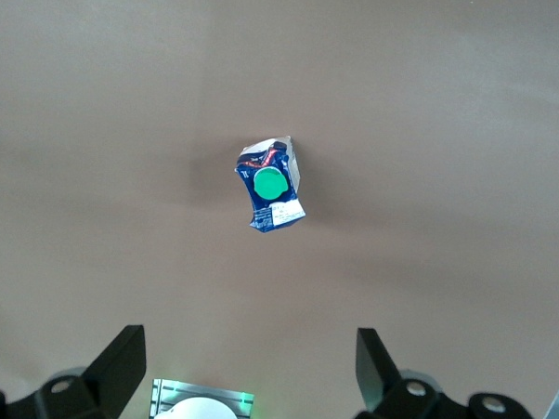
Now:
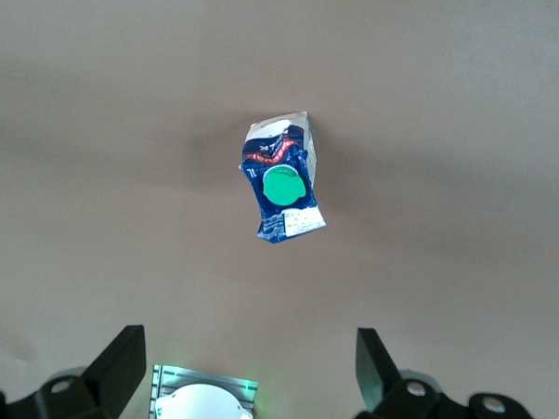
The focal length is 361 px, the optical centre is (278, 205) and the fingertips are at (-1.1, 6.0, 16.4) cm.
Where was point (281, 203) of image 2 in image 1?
[268, 198]
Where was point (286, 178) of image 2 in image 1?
[272, 176]
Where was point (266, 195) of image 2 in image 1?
[257, 191]
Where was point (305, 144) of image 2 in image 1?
[288, 154]
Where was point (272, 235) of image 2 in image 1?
[262, 225]
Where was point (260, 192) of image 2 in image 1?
[252, 189]
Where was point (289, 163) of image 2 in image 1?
[274, 166]
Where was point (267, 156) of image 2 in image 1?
[257, 164]
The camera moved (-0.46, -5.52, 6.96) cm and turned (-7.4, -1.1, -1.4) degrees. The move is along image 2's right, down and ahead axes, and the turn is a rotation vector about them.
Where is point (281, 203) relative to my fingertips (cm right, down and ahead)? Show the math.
In image 1: (268, 198)
Lens distortion: small
With the camera's turn undone = (268, 198) rotated by (7.4, 1.1, 1.4) degrees = (276, 151)
Shift in y = 151 - 203 = -52 px
Pixels from centre = 151 - 205 = -54 px
Depth = (focal length * move down - pixels from centre * move ahead) / shift = (361 * (-5.52) - (-54) * 6.96) / (-52) = (-1992.72 - (-375.84)) / (-52) = -1616.88 / (-52) = 31.1 cm
Right of the camera = (x - centre x) * depth / focal length = (281 - 278) * 31.1 / 361 = 0.3 cm
Down from the camera = (y - centre y) * depth / focal length = (203 - 205) * 31.1 / 361 = -0.2 cm
From the fingertips = (right, down, depth) - fingertips = (0.3, -0.2, 31.1) - (-1.1, 6.0, 16.4) = (1.4, -6.2, 14.7) cm
Would closing now pinch that exact spot? no
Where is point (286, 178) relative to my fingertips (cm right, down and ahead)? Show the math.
In image 1: (272, 176)
Lens distortion: small
With the camera's turn undone = (272, 176) rotated by (7.4, 1.1, 1.4) degrees = (280, 128)
Shift in y = 128 - 178 = -50 px
Pixels from centre = 128 - 205 = -77 px
Depth = (focal length * move down - pixels from centre * move ahead) / shift = (361 * (-5.52) - (-77) * 6.96) / (-50) = (-1992.72 - (-535.92)) / (-50) = -1456.8 / (-50) = 29.1 cm
Right of the camera = (x - centre x) * depth / focal length = (286 - 278) * 29.1 / 361 = 0.6 cm
Down from the camera = (y - centre y) * depth / focal length = (178 - 205) * 29.1 / 361 = -2.2 cm
From the fingertips = (right, down, depth) - fingertips = (0.6, -2.2, 29.1) - (-1.1, 6.0, 16.4) = (1.7, -8.2, 12.7) cm
Would closing now pinch that exact spot? no
